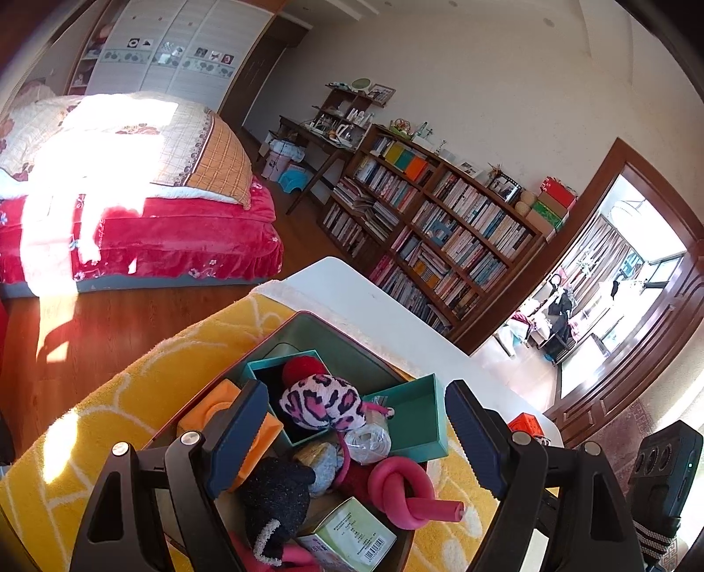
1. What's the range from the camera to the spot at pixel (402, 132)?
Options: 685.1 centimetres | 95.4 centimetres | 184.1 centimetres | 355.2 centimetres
184.1 centimetres
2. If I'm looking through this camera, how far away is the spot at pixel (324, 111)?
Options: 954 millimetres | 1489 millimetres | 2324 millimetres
2324 millimetres
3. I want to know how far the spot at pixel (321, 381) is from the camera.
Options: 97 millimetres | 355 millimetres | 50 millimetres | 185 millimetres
185 millimetres
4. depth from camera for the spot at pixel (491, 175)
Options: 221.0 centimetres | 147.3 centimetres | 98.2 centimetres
147.3 centimetres
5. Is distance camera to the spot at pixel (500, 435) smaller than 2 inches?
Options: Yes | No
No
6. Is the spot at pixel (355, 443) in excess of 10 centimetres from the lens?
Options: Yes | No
Yes
